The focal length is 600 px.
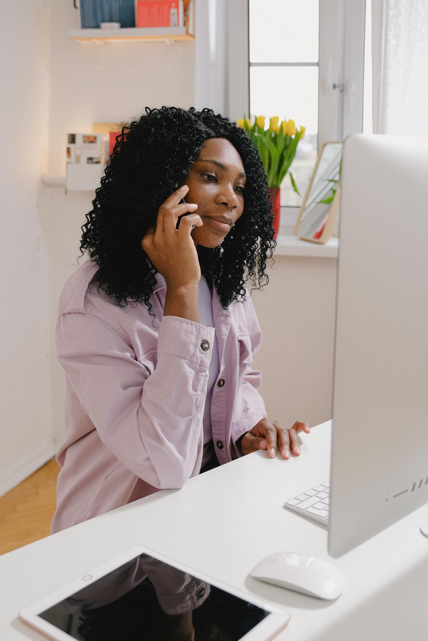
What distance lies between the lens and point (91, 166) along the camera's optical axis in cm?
248

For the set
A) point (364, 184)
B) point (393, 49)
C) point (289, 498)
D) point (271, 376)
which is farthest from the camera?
point (271, 376)

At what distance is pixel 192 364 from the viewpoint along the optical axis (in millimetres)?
1002

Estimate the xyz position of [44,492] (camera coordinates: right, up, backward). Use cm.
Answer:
(-68, -69, -242)

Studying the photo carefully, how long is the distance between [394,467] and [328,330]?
1.81 meters

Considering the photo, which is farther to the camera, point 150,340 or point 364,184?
point 150,340

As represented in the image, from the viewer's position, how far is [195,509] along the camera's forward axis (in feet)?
2.90

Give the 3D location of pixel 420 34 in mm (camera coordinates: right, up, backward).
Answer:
(704, 975, -2057)

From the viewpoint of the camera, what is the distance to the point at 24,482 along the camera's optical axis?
8.20ft

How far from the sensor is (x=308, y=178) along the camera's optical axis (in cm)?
261

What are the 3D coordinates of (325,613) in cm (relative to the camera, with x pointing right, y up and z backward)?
(12, -31, -64)

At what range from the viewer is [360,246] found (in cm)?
52

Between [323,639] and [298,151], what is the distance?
88.8 inches

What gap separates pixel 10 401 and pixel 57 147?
3.58 feet

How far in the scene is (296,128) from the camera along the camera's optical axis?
2545 millimetres

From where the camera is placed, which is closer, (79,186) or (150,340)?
(150,340)

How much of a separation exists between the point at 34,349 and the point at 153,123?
1641mm

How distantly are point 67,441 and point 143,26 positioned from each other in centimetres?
180

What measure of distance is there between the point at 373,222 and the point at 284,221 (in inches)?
85.5

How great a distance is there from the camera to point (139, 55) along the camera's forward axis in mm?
2412

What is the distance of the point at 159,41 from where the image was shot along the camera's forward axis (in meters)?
2.37

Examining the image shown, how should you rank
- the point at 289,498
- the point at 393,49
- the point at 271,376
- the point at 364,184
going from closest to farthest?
1. the point at 364,184
2. the point at 289,498
3. the point at 393,49
4. the point at 271,376
